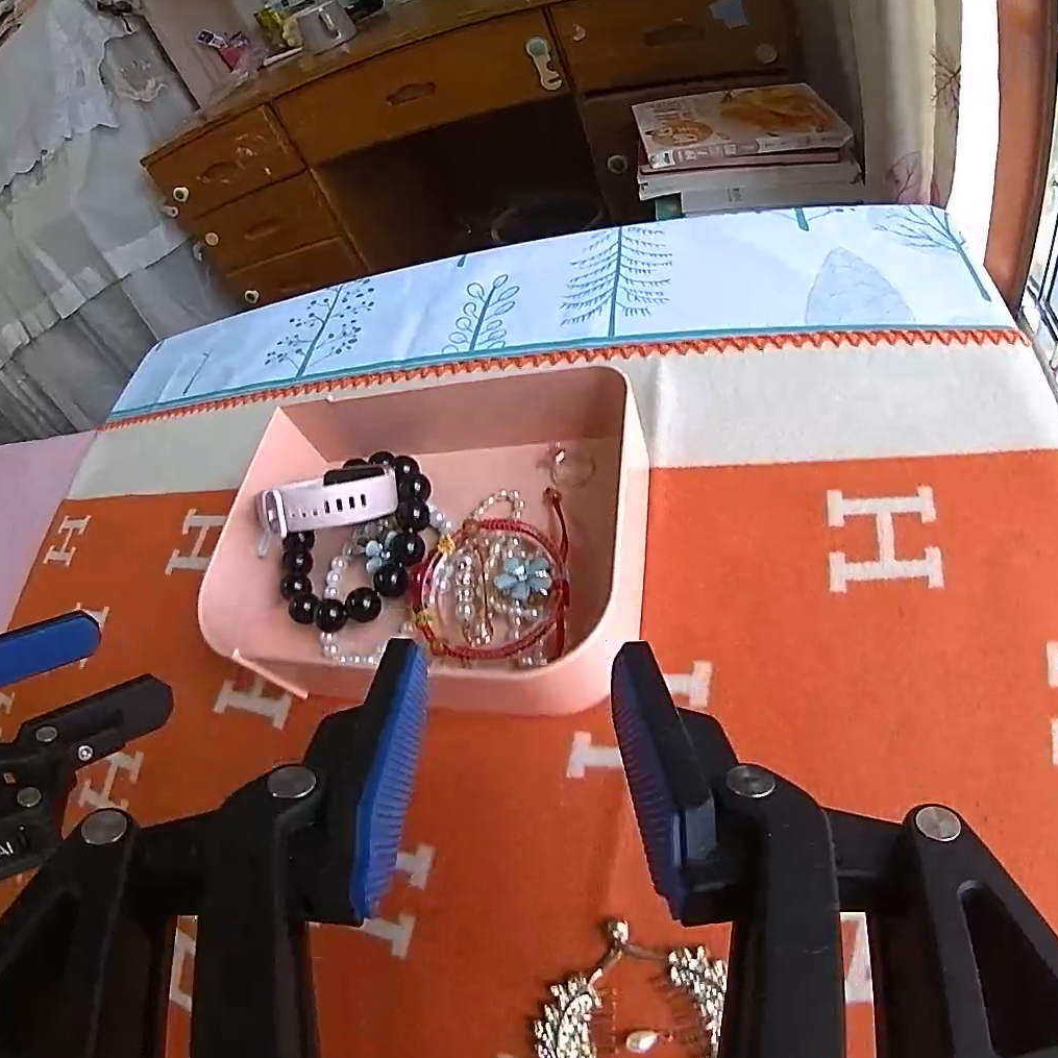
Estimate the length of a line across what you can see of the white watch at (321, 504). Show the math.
Physical span ≈ 5.9 cm
Edges: (259, 514), (397, 492)
Apparent span = √((397 - 259)² + (514 - 492)²) = 140 px
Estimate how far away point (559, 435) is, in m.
0.285
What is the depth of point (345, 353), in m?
0.396
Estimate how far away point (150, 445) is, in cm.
42.2
